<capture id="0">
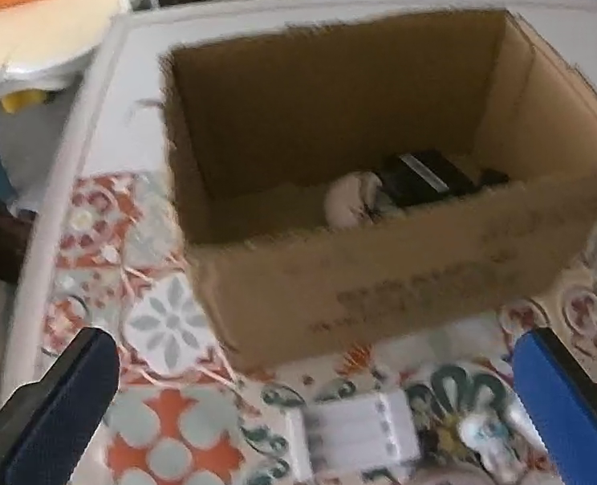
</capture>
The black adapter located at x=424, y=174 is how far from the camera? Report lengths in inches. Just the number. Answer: 12.5
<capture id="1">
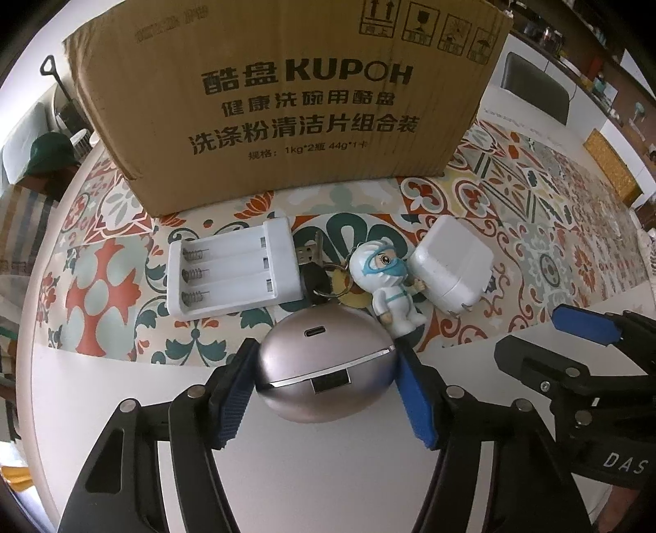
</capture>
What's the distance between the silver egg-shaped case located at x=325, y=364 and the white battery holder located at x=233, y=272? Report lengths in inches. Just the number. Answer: 3.0
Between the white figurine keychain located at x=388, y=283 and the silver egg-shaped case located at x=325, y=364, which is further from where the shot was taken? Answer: white figurine keychain
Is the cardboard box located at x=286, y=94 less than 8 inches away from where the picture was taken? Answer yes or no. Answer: yes
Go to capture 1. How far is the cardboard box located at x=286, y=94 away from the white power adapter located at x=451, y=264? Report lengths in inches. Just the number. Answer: 4.7
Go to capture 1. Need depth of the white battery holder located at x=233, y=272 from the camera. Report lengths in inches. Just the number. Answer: 5.3
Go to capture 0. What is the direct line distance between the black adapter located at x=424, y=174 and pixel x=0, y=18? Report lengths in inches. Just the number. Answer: 55.1
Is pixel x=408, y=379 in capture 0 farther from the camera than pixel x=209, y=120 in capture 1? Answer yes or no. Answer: yes
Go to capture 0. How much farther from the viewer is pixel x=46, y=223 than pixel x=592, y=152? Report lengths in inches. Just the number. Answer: 6.0
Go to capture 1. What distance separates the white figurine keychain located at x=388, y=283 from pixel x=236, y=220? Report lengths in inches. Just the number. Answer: 4.1
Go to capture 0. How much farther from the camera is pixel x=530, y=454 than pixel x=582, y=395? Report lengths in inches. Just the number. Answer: 7.7
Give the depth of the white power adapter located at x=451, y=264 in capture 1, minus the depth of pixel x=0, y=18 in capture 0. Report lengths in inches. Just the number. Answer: -40.3
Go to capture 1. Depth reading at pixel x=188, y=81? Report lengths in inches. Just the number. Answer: 3.0
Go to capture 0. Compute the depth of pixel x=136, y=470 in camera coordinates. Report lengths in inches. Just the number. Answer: 11.2
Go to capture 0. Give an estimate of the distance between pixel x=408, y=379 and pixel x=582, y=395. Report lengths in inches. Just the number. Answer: 9.5
